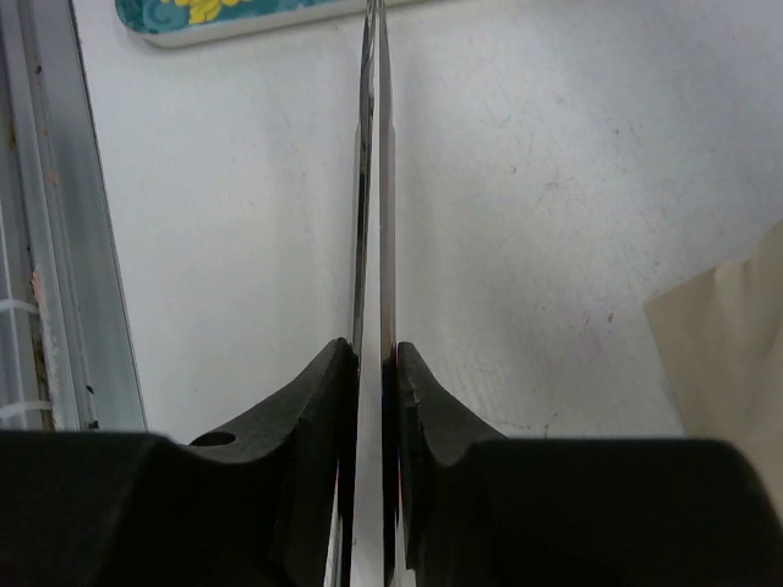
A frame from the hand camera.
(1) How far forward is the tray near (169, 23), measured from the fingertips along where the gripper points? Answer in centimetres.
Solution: 19.6 centimetres.
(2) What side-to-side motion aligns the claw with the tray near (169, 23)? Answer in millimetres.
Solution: Roughly 115 millimetres to the left for the tray near (169, 23).
